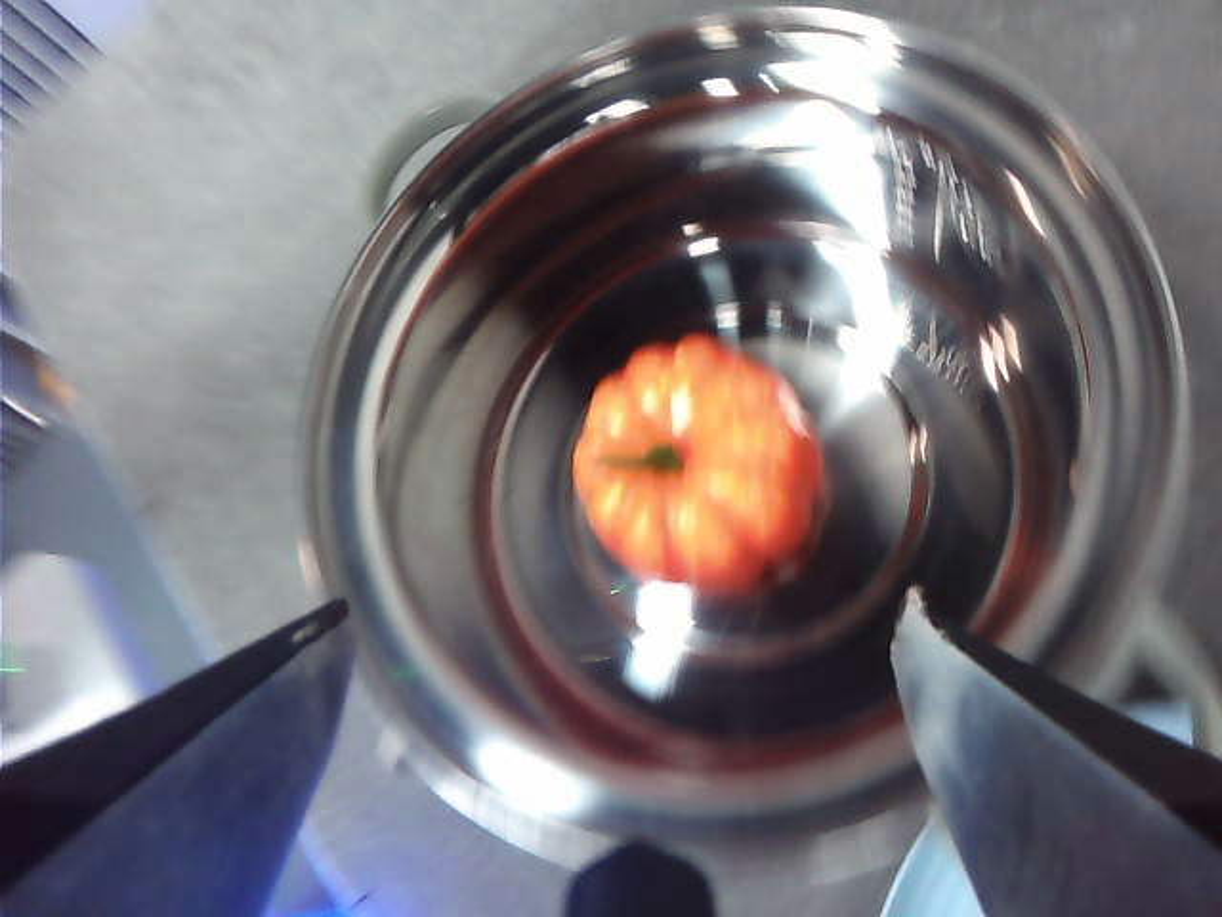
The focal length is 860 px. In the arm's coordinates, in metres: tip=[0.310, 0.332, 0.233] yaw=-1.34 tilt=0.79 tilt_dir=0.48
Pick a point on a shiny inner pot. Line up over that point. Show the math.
Shiny inner pot: at (394, 381)
Going straight down, the gripper lands at: (743, 720)
Offset right in the image ≈ -0.098 m
Offset up in the image ≈ 0.096 m
Image right, in the arm's axes = (cos(yaw), sin(yaw)) = (cos(-1.34), sin(-1.34)) = (0.229, -0.973)
Image up, in the arm's axes = (-sin(yaw), cos(yaw)) = (0.973, 0.229)
Move = offset right × image right + offset up × image up = -0.098 × (0.229, -0.973) + 0.096 × (0.973, 0.229) = (0.071, 0.117) m
Target = tip + move = (0.310, 0.332) + (0.071, 0.117) = (0.381, 0.449) m
Distance to move = √(0.071² + 0.117²) = 0.137 m
Lined up to begin with (within 0.02 m)? 0.137 ≥ 0.02, so no
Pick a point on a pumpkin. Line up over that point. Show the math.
Pumpkin: at (699, 465)
Going straight down, the gripper lands at: (743, 720)
Offset right in the image ≈ -0.003 m
Offset up in the image ≈ 0.065 m
Image right, in the arm's axes = (cos(yaw), sin(yaw)) = (cos(-1.34), sin(-1.34)) = (0.229, -0.973)
Image up, in the arm's axes = (-sin(yaw), cos(yaw)) = (0.973, 0.229)
Move = offset right × image right + offset up × image up = -0.003 × (0.229, -0.973) + 0.065 × (0.973, 0.229) = (0.063, 0.018) m
Target = tip + move = (0.310, 0.332) + (0.063, 0.018) = (0.373, 0.350) m
Distance to move = √(0.063² + 0.018²) = 0.066 m
Lined up to begin with (within 0.02 m)? 0.066 ≥ 0.02, so no
